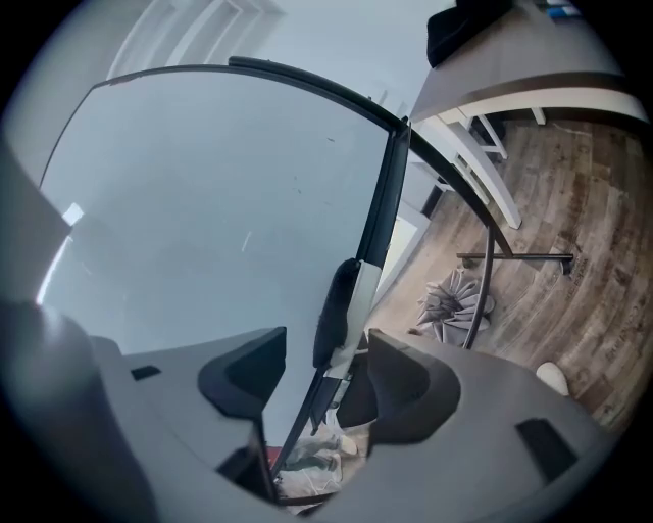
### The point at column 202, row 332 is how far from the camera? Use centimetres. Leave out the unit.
15.1

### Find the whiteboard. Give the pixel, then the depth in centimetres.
column 203, row 203, 14.9 cm

